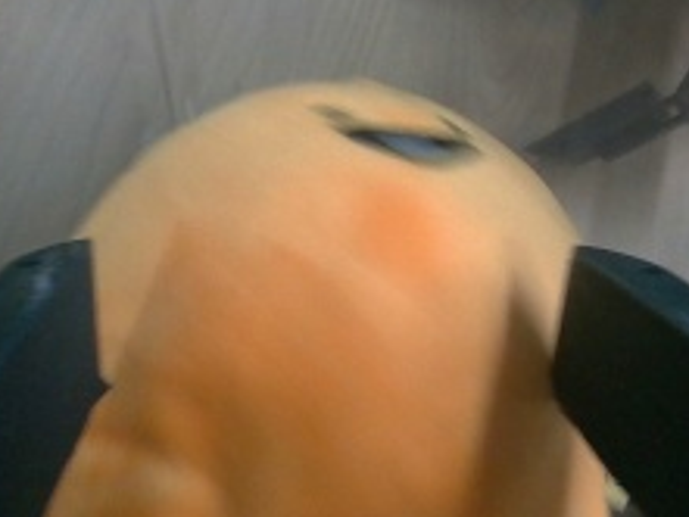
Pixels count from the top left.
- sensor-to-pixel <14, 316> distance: 0.074 m
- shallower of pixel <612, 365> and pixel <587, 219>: Pixel <612, 365>
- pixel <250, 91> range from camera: 0.234 m
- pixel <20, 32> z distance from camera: 0.227 m
